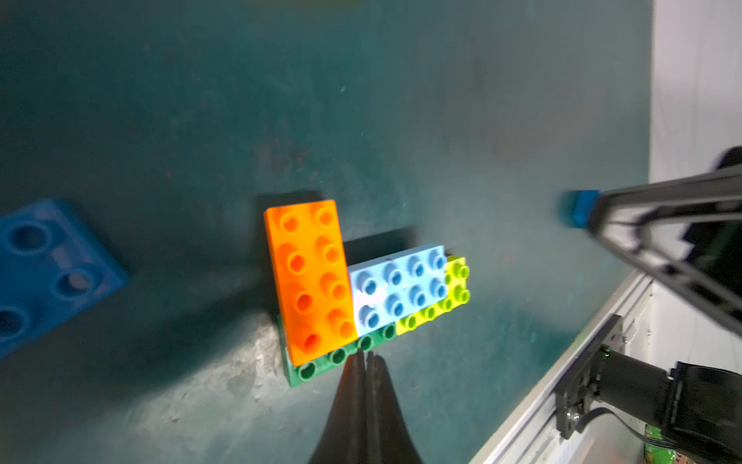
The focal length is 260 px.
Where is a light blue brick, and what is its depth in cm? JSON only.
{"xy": [398, 282], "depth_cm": 13.2}
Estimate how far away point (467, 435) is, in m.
0.21
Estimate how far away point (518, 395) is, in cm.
25.9
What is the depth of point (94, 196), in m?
0.09
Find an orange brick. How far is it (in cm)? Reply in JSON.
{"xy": [302, 227], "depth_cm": 10.5}
